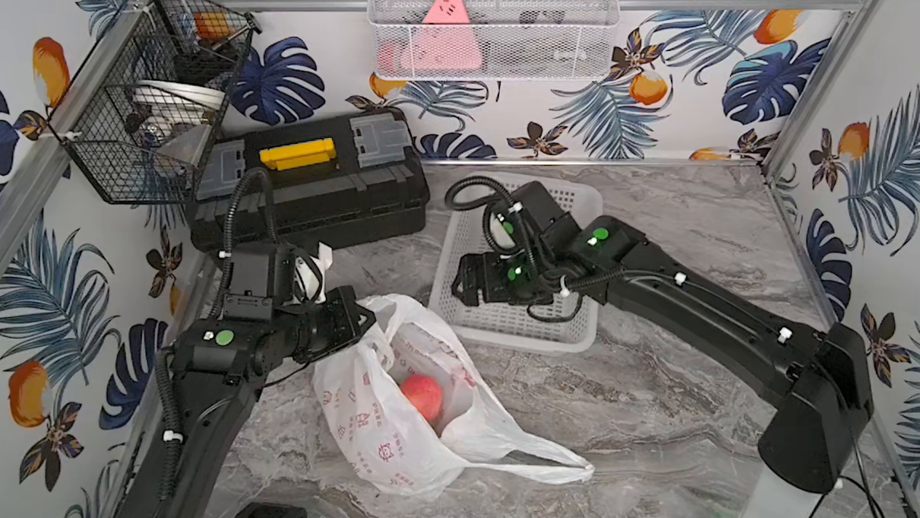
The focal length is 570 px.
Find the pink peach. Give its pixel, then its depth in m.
(427, 392), 0.838 m
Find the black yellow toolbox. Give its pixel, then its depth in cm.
(329, 181), 97.5 cm
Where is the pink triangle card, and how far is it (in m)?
(444, 42), 0.882 m
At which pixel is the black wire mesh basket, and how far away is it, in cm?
(140, 124), 84.9 cm
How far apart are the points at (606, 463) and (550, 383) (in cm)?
14.6
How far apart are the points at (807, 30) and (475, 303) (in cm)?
80.1
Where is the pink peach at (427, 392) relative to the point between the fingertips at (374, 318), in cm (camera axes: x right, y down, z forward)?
6.5, 12.2, 7.2
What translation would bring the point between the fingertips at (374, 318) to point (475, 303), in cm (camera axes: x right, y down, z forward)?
13.6, -2.6, -4.4
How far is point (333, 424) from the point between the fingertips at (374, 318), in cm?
15.7
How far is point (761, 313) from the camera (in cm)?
50.4
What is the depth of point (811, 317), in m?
1.012
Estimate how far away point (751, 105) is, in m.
1.163
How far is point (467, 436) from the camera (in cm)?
77.9
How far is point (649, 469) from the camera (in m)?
0.844
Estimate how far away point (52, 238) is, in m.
0.746
